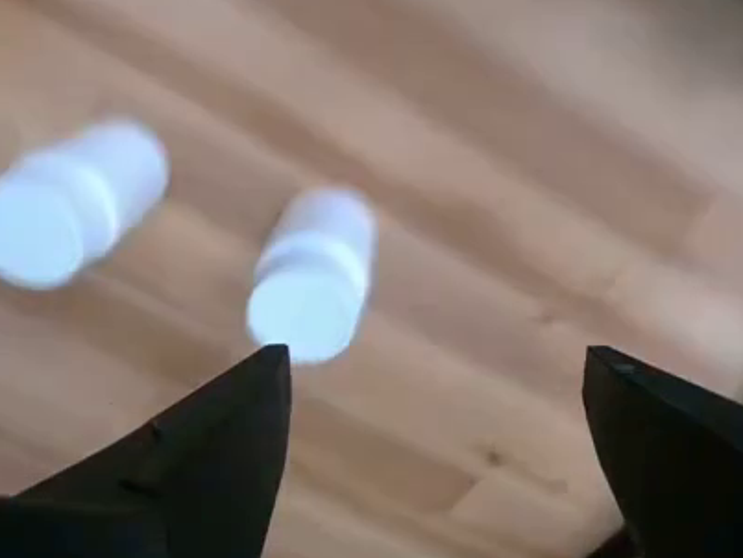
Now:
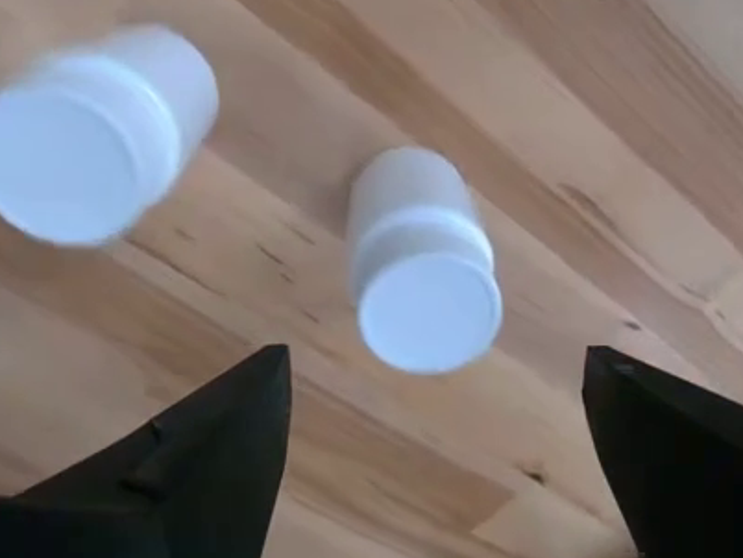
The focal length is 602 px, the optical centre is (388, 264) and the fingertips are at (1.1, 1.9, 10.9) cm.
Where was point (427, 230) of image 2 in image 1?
[297, 251]
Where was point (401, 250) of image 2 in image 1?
[275, 268]
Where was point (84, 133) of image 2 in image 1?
[41, 213]
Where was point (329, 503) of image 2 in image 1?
[315, 487]
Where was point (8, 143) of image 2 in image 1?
out of view
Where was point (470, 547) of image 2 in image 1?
[450, 529]
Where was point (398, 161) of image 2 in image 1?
[308, 198]
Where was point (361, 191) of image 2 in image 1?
[281, 221]
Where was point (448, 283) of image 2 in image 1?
[305, 291]
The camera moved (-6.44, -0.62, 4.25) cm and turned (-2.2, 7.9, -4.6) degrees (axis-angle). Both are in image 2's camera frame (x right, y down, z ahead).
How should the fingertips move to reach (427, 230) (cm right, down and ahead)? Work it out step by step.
In image 1: (297, 251)
Lens distortion: small
Without the rotation = (297, 251) rotated by (2.2, -7.9, 4.6) degrees = (212, 216)
Shift in x = 212 - 427 = -215 px
Pixels from centre = 212 - 388 = -176 px
Depth = (focal length × move right - pixels from centre × move ahead) / shift = (602 × (-6.44) - (-176) × 4.25) / (-215) = (-3876.88 - (-748)) / (-215) = -3128.88 / (-215) = 14.6 cm
Right of the camera = (x - centre x) × depth / focal length = (427 - 388) × 14.6 / 602 = 0.9 cm
Down from the camera = (y - centre y) × depth / focal length = (230 - 264) × 14.6 / 602 = -0.8 cm
Offset = (right, down, depth) - fingertips = (0.9, -0.8, 14.6) - (1.1, 1.9, 10.9) = (-0.2, -2.7, 3.7) cm
Between the fingers? no
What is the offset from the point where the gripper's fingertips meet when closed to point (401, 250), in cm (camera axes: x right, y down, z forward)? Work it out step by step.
In image 1: (275, 268)
Lens distortion: small
Without the rotation = (275, 268) rotated by (2.2, -7.9, 4.6) degrees = (187, 232)
Shift in x = 187 - 401 = -214 px
Pixels from centre = 187 - 388 = -201 px
Depth = (focal length × move right - pixels from centre × move ahead) / shift = (602 × (-6.44) - (-201) × 4.25) / (-214) = (-3876.88 - (-854.25)) / (-214) = -3022.63 / (-214) = 14.1 cm
Right of the camera = (x - centre x) × depth / focal length = (401 - 388) × 14.1 / 602 = 0.3 cm
Down from the camera = (y - centre y) × depth / focal length = (250 - 264) × 14.1 / 602 = -0.3 cm
Offset = (right, down, depth) - fingertips = (0.3, -0.3, 14.1) - (1.1, 1.9, 10.9) = (-0.8, -2.2, 3.2) cm
Between the fingers? no
